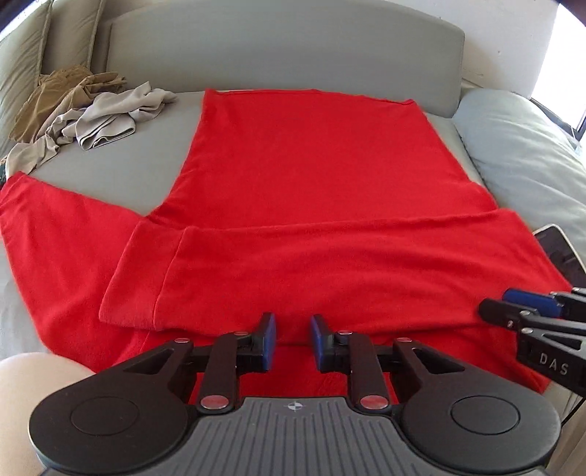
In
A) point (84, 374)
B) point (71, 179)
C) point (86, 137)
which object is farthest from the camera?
point (86, 137)

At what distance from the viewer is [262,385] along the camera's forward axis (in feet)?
0.450

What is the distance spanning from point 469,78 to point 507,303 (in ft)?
2.459

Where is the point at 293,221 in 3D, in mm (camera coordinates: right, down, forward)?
(-2, -30, 231)

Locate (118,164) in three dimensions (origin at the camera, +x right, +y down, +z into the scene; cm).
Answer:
(-23.6, -12.2, 29.0)

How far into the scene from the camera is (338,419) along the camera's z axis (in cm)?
5.4

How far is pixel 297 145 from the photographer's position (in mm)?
324

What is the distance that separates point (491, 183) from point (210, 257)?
1.399ft

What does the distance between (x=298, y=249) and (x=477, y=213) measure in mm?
199

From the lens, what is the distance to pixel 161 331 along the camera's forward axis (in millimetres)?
145

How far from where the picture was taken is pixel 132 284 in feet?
0.525

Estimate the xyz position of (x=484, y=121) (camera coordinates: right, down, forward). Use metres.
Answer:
(0.380, -0.272, 0.398)

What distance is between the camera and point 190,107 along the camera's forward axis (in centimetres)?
40.1

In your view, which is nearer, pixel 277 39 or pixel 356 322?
pixel 356 322

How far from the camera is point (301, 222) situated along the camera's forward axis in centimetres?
23.2

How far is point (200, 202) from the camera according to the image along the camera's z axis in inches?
9.32

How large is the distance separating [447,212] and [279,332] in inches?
8.73

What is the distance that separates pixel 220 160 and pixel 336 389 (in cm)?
26.8

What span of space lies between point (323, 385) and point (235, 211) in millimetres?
161

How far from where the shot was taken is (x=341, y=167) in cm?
30.0

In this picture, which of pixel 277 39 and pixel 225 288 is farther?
pixel 277 39

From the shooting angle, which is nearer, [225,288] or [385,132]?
[225,288]

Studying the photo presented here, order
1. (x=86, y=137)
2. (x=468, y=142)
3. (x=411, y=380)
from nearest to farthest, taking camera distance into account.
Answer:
(x=411, y=380), (x=86, y=137), (x=468, y=142)
